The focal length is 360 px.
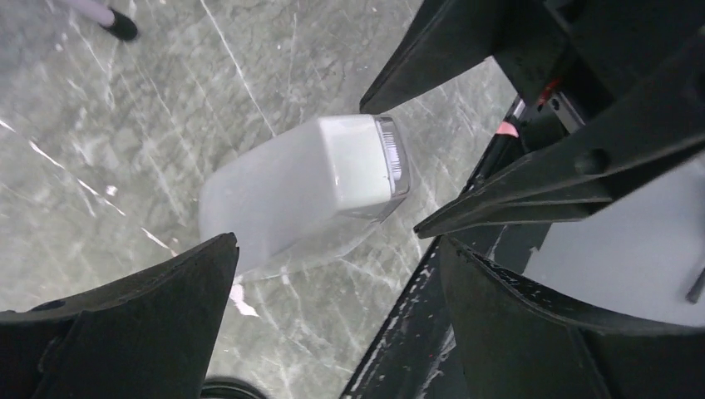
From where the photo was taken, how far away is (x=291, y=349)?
1.005 feet

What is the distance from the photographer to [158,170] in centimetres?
29.2

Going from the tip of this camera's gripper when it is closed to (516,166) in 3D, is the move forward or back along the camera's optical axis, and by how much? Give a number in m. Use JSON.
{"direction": "back", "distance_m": 0.019}

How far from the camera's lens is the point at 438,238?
1.288ft

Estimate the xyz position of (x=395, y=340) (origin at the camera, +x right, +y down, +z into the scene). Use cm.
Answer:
(4.2, 13.4, 34.6)

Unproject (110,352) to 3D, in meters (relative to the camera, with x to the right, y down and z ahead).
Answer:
(-0.049, 0.030, 0.071)

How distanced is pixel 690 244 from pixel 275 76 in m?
0.705

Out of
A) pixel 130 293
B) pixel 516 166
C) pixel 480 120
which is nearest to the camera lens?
pixel 130 293

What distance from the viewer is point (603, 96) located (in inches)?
6.13

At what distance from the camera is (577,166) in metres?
0.115

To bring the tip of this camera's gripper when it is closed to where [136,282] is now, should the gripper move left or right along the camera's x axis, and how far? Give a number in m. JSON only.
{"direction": "left", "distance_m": 0.050}

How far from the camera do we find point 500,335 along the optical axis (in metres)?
0.089

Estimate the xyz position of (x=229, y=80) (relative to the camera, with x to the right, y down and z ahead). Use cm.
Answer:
(-11.3, -11.3, 33.1)

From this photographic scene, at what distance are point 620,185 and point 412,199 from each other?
25.4cm

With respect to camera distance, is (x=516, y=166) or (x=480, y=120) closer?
(x=516, y=166)

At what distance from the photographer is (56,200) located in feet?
0.857

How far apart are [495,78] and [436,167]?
0.568 ft

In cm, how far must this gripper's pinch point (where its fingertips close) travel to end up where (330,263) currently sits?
19.1

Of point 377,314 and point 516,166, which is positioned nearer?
point 516,166

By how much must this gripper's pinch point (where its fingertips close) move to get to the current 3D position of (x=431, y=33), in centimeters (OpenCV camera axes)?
(4.1, -9.1, 0.8)

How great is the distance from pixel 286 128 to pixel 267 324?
17.9cm

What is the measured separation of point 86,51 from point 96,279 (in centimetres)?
18.4

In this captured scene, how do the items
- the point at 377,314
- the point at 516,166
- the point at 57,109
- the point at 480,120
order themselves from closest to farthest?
1. the point at 516,166
2. the point at 57,109
3. the point at 377,314
4. the point at 480,120

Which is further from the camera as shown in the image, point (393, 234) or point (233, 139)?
point (393, 234)

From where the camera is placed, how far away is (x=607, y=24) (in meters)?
0.118

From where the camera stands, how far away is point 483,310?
0.100m

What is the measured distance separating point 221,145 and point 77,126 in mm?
106
